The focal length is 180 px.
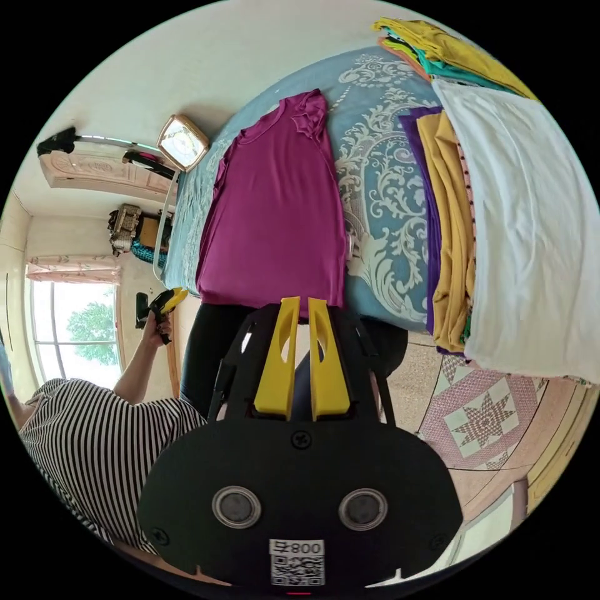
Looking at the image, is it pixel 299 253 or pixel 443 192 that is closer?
pixel 443 192

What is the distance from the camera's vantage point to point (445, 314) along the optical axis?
0.16 m

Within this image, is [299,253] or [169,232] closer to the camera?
[299,253]

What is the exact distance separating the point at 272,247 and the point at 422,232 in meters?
0.29

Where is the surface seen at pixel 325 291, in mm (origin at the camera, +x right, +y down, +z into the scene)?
(37, -23, 291)

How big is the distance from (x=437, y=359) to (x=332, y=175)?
0.81 meters

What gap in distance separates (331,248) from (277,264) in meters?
0.13

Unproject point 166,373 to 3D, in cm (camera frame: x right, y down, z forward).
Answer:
(-297.9, 149.2, 296.7)

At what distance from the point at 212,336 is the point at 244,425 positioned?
0.54m

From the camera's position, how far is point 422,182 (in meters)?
0.19

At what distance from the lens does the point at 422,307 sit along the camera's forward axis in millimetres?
206

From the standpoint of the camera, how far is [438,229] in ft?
0.56

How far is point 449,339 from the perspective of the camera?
15.0cm

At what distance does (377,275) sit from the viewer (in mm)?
239

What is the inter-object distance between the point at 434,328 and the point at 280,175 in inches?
17.83

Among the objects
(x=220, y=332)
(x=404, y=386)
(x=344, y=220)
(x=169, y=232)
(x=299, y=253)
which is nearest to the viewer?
(x=344, y=220)

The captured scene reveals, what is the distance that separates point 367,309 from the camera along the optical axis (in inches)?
10.28

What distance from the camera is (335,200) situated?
28.0 cm

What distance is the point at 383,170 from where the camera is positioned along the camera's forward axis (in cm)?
22.9

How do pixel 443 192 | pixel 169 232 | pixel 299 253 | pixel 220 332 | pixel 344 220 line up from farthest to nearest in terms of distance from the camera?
pixel 169 232
pixel 220 332
pixel 299 253
pixel 344 220
pixel 443 192

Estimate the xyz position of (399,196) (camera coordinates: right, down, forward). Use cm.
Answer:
(14.9, -16.8, 21.8)

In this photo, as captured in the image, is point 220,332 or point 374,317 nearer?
point 374,317

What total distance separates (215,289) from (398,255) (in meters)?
0.53
